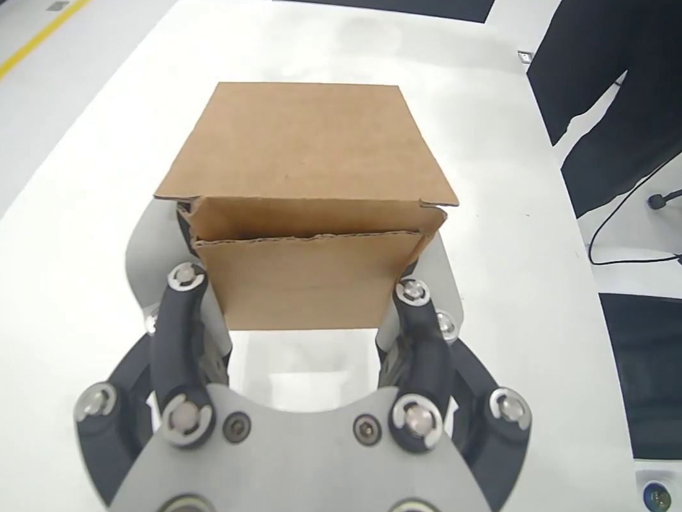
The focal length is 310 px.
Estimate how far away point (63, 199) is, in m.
0.32
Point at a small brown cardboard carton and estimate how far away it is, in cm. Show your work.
Pixel: (308, 194)
Endpoints: (179, 206), (438, 206)
Size in pixels = 438 - 179 = 259 px
Real size: about 7.3 cm
Distance from the camera = focal length * real size / size in pixels = 310 * 7.3 / 259 = 8.7 cm
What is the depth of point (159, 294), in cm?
9.1
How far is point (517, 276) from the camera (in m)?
0.28
